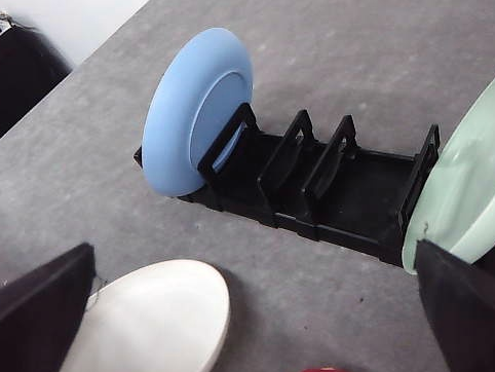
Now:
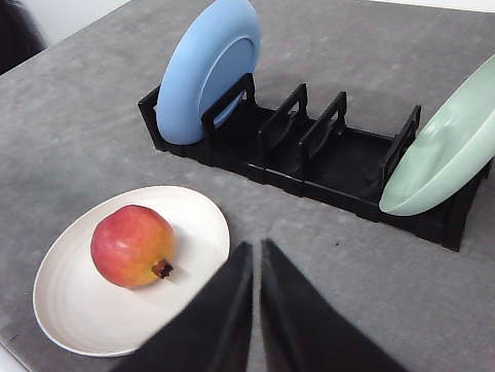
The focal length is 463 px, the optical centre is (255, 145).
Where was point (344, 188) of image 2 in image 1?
[364, 226]
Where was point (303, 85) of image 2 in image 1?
[304, 111]
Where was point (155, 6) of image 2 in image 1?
[154, 21]
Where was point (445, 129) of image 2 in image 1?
[472, 145]
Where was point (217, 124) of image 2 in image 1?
[217, 167]
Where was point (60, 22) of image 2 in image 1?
[76, 40]
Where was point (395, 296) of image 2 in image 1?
[431, 365]
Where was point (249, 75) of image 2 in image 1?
[245, 105]
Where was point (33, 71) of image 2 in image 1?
[43, 116]
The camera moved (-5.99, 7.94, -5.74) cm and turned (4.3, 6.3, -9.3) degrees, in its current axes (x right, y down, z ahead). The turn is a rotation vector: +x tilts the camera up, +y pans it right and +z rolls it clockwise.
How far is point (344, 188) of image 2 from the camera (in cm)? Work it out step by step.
Same point in image 1: (364, 226)
Lens distortion: small
With the camera's turn undone = (364, 226) rotated by (-4.3, -6.3, 9.3) degrees = (296, 273)
Disparity in y = 273 - 188 = 85 px
Pixels from centre = 273 - 145 = 128 px
Depth = (focal length · move down - pixels from centre · move ahead) / disparity = (463 · 7.94 - 128 · (-5.74)) / 85 = (3676.22 - (-734.72)) / 85 = 4410.94 / 85 = 51.9 cm
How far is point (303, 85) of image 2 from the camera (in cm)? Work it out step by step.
Same point in image 1: (304, 111)
Lens distortion: small
With the camera's turn undone = (304, 111) rotated by (-4.3, -6.3, 9.3) degrees = (255, 150)
Disparity in y = 150 - 85 = 65 px
Pixels from centre = 150 - 145 = 5 px
Depth = (focal length · move down - pixels from centre · move ahead) / disparity = (463 · 7.94 - 5 · (-5.74)) / 65 = (3676.22 - (-28.7)) / 65 = 3704.92 / 65 = 57.0 cm
